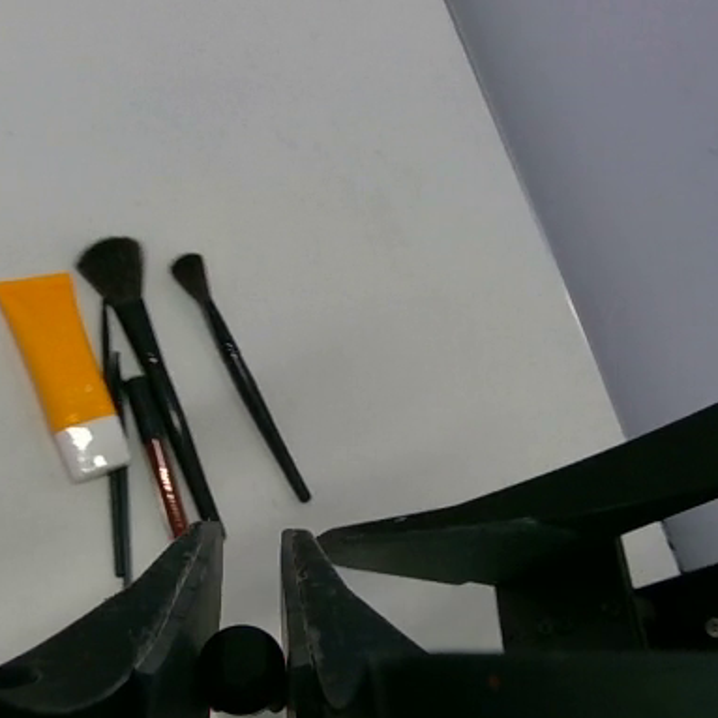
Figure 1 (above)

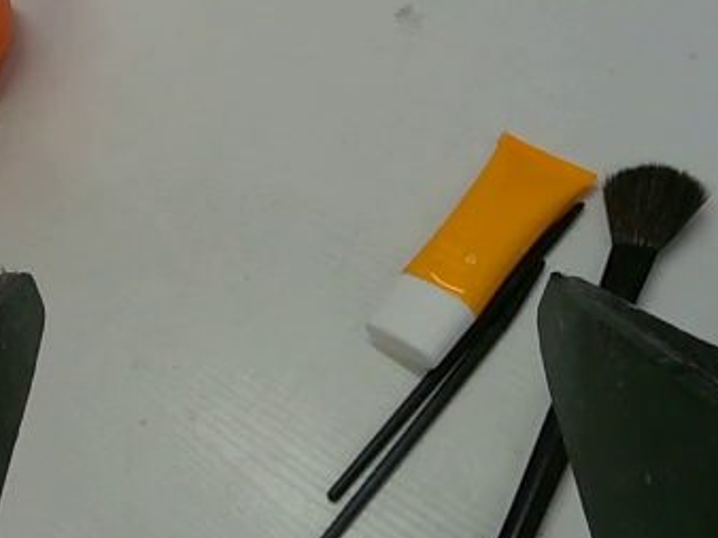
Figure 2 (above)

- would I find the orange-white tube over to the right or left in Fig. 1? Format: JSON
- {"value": "left"}
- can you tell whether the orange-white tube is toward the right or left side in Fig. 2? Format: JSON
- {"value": "right"}
